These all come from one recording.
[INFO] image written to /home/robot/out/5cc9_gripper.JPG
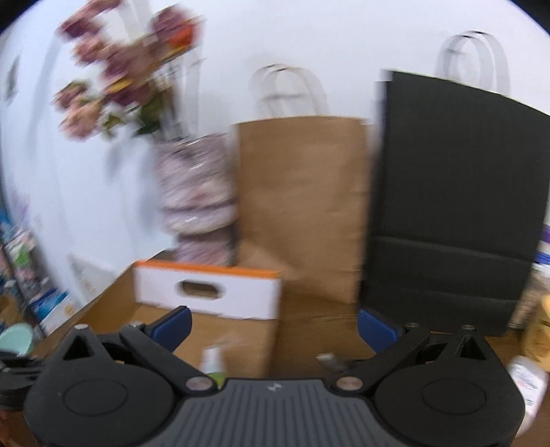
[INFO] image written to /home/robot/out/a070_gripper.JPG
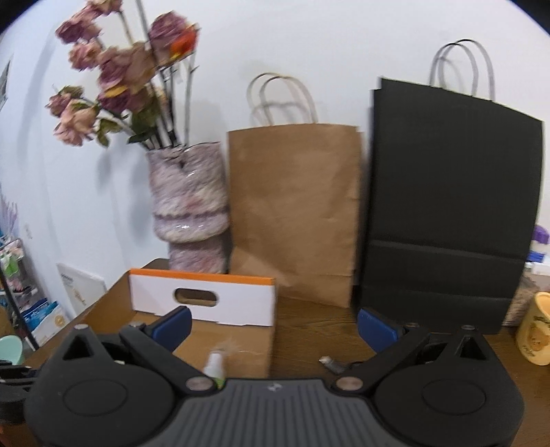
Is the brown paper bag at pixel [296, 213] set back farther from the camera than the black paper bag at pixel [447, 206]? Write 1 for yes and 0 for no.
1
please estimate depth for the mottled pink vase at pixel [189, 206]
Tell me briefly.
Looks like 362 mm.
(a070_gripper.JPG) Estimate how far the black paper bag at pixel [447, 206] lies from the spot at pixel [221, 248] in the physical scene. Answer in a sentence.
That's roughly 362 mm.
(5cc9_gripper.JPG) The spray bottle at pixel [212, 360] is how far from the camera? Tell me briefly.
251 mm, roughly.
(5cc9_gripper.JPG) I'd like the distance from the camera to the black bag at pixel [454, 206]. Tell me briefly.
Around 246 mm.
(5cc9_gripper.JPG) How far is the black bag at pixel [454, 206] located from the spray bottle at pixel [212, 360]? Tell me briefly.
Just about 326 mm.
